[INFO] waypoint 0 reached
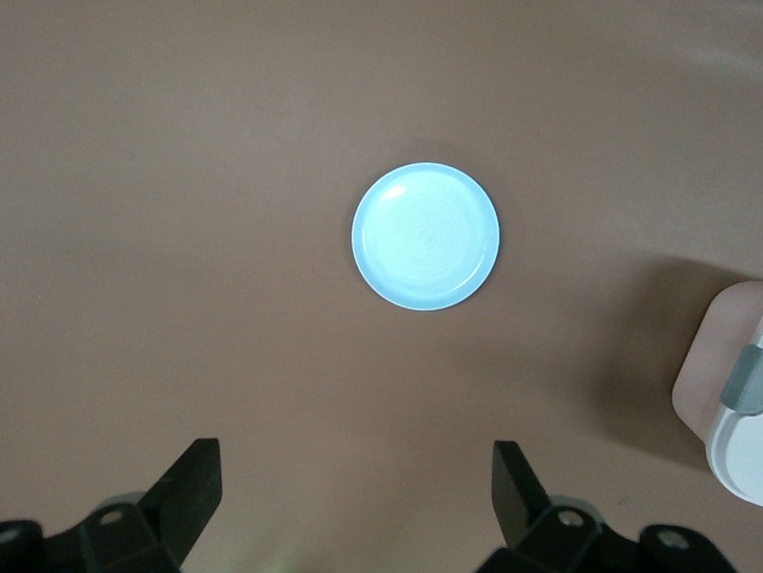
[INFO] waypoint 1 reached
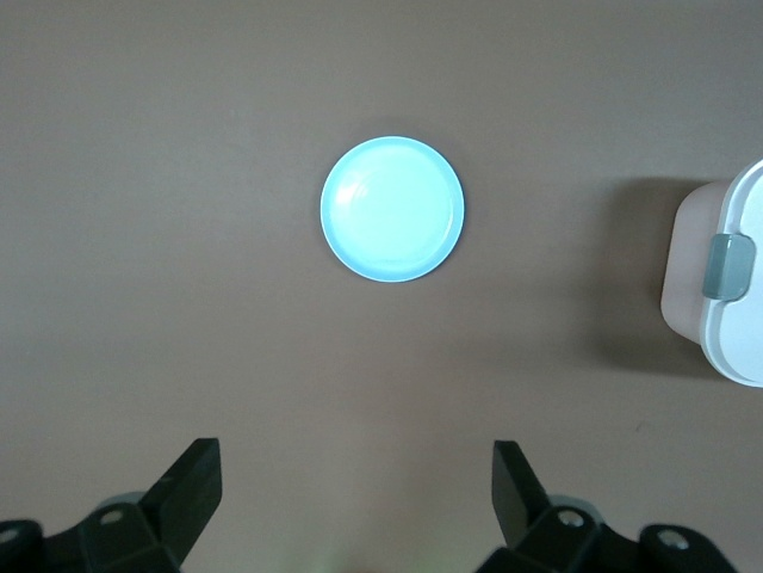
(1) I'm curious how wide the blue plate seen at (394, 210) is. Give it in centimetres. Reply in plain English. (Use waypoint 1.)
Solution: roughly 18.7 cm
